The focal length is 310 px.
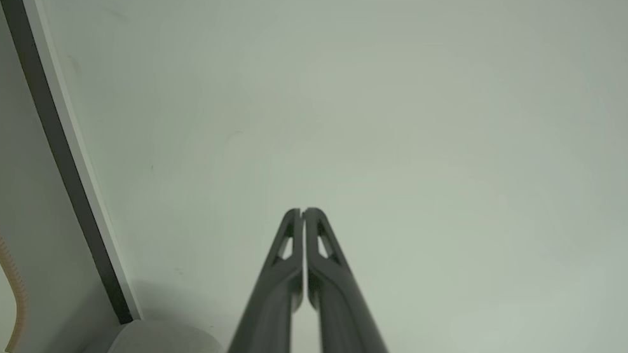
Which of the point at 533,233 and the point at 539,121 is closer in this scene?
the point at 539,121

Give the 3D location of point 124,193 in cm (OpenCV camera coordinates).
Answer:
(-40.4, 3.5, 63.6)

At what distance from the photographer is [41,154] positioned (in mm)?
560

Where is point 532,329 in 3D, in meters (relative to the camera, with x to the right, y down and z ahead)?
(0.606, 0.425, 0.848)

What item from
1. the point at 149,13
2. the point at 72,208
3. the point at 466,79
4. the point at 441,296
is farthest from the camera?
the point at 441,296

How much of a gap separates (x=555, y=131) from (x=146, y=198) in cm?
83.3

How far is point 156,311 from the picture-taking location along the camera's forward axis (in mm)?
791

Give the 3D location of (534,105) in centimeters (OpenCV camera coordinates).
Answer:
(40.3, -12.9, 58.6)

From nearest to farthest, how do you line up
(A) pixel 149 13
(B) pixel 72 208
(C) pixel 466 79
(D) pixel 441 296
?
(A) pixel 149 13, (C) pixel 466 79, (B) pixel 72 208, (D) pixel 441 296

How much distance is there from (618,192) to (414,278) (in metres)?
0.47

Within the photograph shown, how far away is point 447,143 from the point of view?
0.61 m

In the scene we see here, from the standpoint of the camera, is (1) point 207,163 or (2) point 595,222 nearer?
(1) point 207,163

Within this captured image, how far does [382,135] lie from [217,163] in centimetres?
32.9

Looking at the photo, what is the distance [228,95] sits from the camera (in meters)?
0.56

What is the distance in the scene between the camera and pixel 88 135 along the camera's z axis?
58.0 centimetres

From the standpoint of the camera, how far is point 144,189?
634mm

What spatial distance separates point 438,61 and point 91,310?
92.2 centimetres

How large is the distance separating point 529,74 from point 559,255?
45.6 centimetres

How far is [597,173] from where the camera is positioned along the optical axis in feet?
2.13

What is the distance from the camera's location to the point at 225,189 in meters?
0.64

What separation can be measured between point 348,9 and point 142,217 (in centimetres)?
58.5

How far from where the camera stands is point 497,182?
654mm

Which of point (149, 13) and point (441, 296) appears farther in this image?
point (441, 296)
